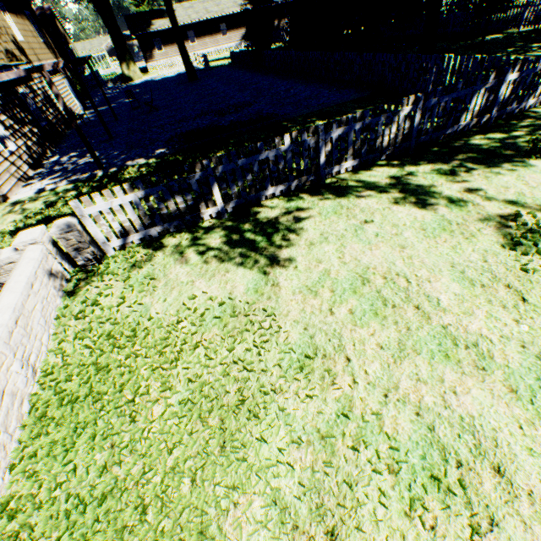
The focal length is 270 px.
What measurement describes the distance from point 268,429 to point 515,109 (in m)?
10.0

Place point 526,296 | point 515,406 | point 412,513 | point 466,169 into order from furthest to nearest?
point 466,169 > point 526,296 > point 515,406 > point 412,513

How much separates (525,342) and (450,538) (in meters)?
2.16

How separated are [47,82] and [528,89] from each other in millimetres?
13600

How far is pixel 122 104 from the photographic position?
2167cm

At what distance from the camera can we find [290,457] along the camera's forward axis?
103 inches

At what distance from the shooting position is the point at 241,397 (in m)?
3.13

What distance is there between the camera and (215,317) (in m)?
3.99

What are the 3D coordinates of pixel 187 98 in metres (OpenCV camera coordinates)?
(-5.73, -11.83, 18.61)

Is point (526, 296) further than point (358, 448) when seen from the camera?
Yes

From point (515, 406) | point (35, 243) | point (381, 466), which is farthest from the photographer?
point (35, 243)

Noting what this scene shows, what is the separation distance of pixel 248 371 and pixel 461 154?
6994 millimetres

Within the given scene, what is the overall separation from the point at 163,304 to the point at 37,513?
2.61 m

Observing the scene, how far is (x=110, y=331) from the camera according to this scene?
13.6 feet

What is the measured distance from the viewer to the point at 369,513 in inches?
88.7

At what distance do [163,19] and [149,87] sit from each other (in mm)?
21300

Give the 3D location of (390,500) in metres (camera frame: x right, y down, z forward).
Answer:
(1.01, 1.94, 2.29)

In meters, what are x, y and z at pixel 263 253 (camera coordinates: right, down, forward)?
(-0.13, -0.32, 4.98)

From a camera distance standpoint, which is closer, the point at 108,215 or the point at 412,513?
the point at 412,513

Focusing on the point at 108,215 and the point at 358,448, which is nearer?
the point at 358,448

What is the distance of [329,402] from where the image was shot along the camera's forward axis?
2.93 metres

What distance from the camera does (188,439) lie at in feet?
9.52

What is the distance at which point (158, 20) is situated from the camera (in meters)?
38.7
